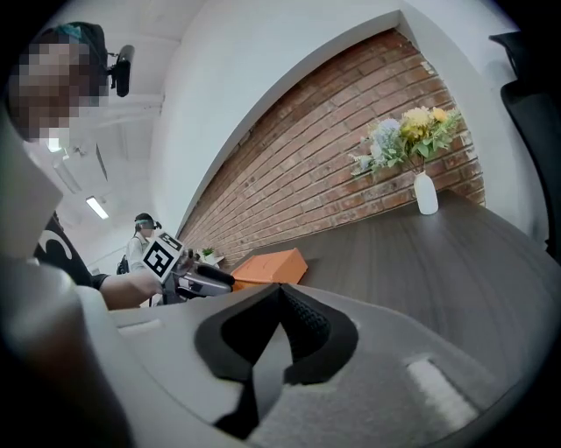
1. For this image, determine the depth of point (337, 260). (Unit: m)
About 0.367 meters.
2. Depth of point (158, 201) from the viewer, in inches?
About 91.3 inches.
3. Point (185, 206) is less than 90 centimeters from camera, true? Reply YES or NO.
NO.
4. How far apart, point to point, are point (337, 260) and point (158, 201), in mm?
About 3546 millimeters.
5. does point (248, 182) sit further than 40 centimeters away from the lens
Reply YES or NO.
YES.
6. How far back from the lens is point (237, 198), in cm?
About 94.1 centimeters.
